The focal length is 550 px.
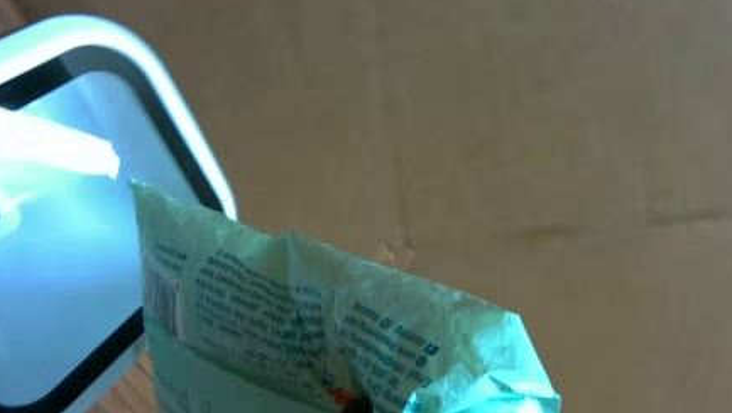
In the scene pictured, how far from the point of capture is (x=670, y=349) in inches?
10.46

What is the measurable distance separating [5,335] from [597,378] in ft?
0.888

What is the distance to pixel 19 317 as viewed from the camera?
0.140m

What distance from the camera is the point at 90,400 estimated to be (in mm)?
157

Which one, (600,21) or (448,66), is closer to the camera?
(600,21)

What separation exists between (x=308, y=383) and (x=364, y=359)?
1.6 centimetres

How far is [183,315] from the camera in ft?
0.363

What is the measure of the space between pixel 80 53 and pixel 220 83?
105 mm

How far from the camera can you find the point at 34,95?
0.142 meters

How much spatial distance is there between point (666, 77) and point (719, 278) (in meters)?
0.101

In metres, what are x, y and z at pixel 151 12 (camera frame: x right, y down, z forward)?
(-0.088, -0.080, 0.238)

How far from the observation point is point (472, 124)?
232 mm

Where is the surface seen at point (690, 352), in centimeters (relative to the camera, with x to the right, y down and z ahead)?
(16.6, 7.5, 26.3)

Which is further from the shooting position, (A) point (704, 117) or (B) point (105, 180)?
(A) point (704, 117)

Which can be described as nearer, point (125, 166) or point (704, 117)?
point (125, 166)

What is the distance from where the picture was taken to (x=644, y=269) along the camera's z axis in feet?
0.803

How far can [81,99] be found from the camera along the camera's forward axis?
0.150 meters

